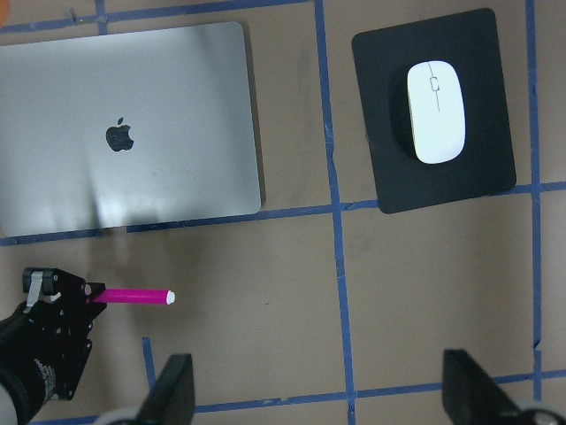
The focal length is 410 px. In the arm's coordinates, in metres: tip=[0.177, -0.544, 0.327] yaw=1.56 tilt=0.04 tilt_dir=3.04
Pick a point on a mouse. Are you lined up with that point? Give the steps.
Mouse: at (433, 83)
Where the gripper would land: (294, 241)
Error right in the image: about 0.156 m
Error up in the image: about 0.175 m
Image right, in the arm's axes = (cos(yaw), sin(yaw)) = (cos(1.56), sin(1.56)) = (0.011, 1.000)
Image up, in the arm's axes = (-sin(yaw), cos(yaw)) = (-1.000, 0.011)
Move = error right * image right + error up * image up = 0.156 * (0.011, 1.000) + 0.175 * (-1.000, 0.011) = (-0.173, 0.158) m
New position = tip + move = (0.177, -0.544) + (-0.173, 0.158) = (0.004, -0.386) m
Length of the move = sqrt((-0.173)^2 + 0.158^2) = 0.234 m
Lined up (within 0.02 m)? 0.234 >= 0.02, so no
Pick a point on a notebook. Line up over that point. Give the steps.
Notebook: at (126, 128)
Where the gripper would land: (294, 241)
Error right in the image: about -0.190 m
Error up in the image: about 0.137 m
Image right, in the arm's axes = (cos(yaw), sin(yaw)) = (cos(1.56), sin(1.56)) = (0.011, 1.000)
Image up, in the arm's axes = (-sin(yaw), cos(yaw)) = (-1.000, 0.011)
Move = error right * image right + error up * image up = -0.190 * (0.011, 1.000) + 0.137 * (-1.000, 0.011) = (-0.139, -0.188) m
New position = tip + move = (0.177, -0.544) + (-0.139, -0.188) = (0.038, -0.732) m
Length of the move = sqrt((-0.139)^2 + (-0.188)^2) = 0.234 m
Lined up before the move (within 0.02 m)? 0.234 >= 0.02, so no
